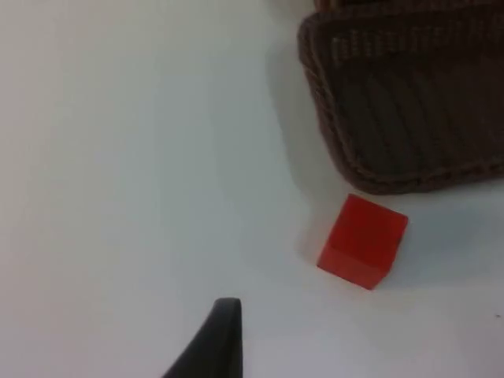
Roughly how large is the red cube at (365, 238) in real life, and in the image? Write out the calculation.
Real size ≈ 6.4 cm
Endpoints: (347, 280), (380, 206)
Apparent size = √((380 - 347)² + (280 - 206)²) = 81 px
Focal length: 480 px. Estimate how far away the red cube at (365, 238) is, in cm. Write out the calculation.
Depth = focal length · real size / apparent size = 480 · 6.4 / 81 = 37.9 cm
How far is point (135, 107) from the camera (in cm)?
45.6
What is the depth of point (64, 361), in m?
0.35
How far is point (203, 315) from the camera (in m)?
0.37
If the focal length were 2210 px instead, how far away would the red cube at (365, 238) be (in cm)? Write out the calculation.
Depth = focal length · real size / apparent size = 2210 · 6.4 / 81 = 174.6 cm
